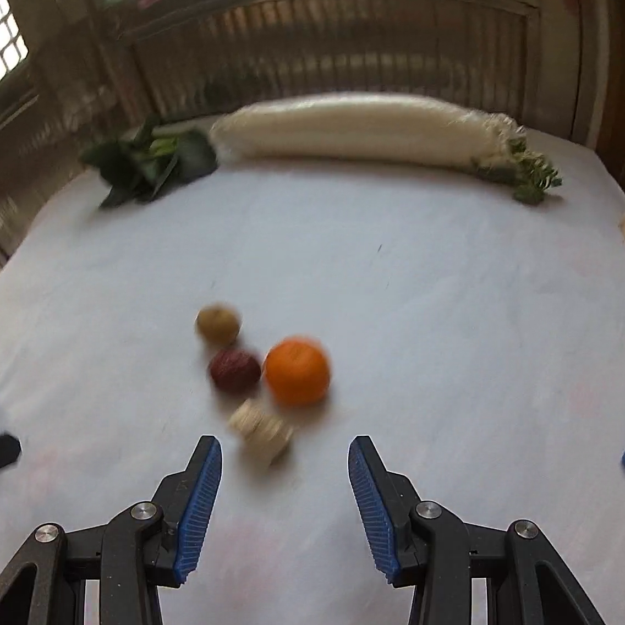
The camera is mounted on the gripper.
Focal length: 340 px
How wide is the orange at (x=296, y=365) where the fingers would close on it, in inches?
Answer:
1.2 inches
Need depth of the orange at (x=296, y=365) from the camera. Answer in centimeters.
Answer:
14.9 centimeters
